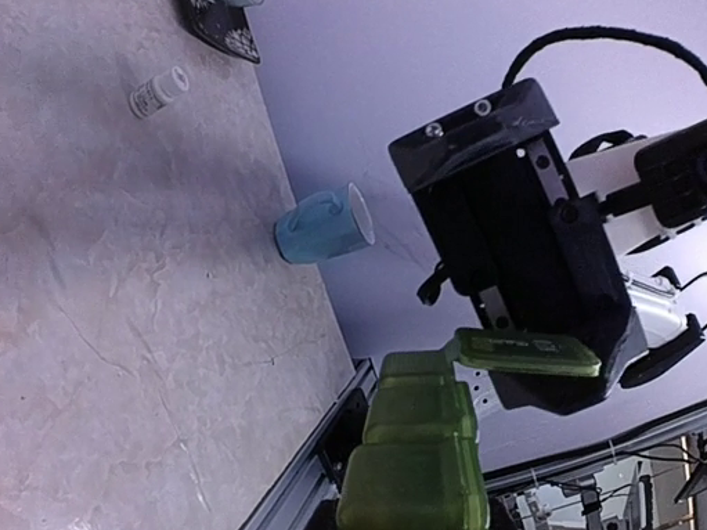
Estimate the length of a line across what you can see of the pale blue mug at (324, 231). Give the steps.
True size: about 7.9 cm
Edge pixels: (313, 194), (331, 256)
Size in pixels = sqrt((331 - 313)^2 + (256 - 194)^2) = 65 px
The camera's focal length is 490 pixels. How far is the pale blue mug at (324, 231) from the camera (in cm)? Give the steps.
Depth = focal length * true size / size in pixels = 490 * 7.9 / 65 = 59.6 cm
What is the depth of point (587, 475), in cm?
77.4
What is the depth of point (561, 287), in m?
0.200
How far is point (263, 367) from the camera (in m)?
0.472
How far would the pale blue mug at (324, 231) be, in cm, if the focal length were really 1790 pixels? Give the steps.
Depth = focal length * true size / size in pixels = 1790 * 7.9 / 65 = 217.6 cm
